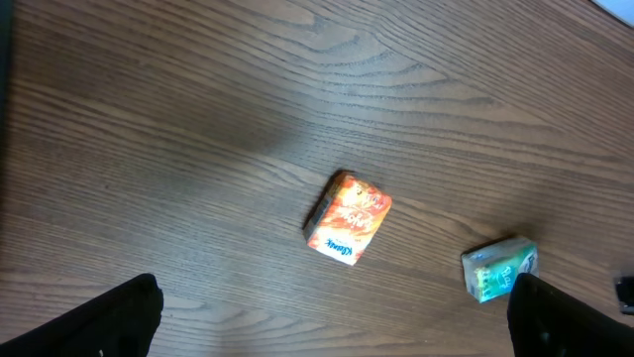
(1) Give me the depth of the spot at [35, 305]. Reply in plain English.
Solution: 29.0 centimeters or so.
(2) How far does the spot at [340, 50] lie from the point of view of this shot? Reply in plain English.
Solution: Roughly 26.7 centimeters.
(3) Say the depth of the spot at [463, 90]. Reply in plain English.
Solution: Roughly 29.7 centimeters from the viewpoint.
